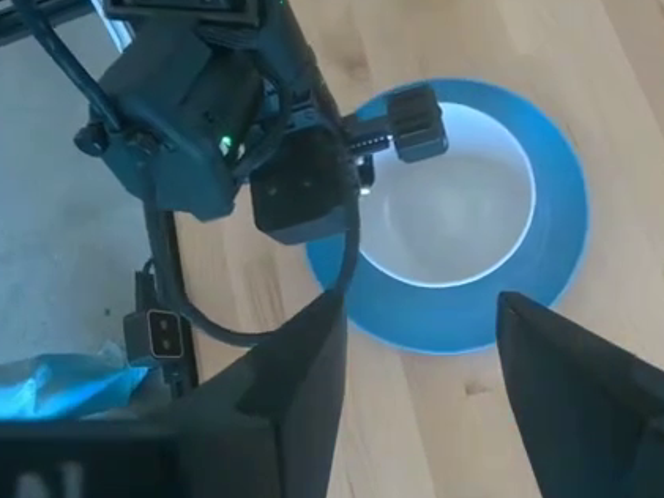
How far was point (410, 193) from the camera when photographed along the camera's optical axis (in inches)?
18.39

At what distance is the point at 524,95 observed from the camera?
1.559 feet

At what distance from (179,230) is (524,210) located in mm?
346

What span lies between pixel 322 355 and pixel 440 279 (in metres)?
0.34

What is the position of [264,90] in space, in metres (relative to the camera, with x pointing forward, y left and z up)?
(0.268, 0.035, 0.082)

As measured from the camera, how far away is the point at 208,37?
23.2cm

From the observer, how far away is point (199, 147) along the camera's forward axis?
0.23 meters

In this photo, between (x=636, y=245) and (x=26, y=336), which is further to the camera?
(x=26, y=336)

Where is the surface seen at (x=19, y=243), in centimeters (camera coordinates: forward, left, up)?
(174.5, 100.1, 1.9)

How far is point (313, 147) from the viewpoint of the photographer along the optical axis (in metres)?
0.29

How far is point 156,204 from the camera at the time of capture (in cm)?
26.8

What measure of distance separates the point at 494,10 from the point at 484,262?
279 millimetres

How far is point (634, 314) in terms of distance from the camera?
409 millimetres

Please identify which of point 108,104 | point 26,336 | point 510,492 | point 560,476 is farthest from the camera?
point 26,336

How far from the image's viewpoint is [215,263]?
0.53 m

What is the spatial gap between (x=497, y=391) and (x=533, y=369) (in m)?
0.37

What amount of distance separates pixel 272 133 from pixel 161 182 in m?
0.06

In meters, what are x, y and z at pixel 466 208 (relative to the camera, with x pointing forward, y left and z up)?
(0.452, -0.121, 0.036)

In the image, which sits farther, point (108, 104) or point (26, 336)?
point (26, 336)

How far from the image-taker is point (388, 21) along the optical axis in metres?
0.53

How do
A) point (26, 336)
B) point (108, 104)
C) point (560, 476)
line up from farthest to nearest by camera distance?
point (26, 336), point (108, 104), point (560, 476)

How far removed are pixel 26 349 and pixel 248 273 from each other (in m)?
1.44

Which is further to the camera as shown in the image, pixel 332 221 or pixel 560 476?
pixel 332 221
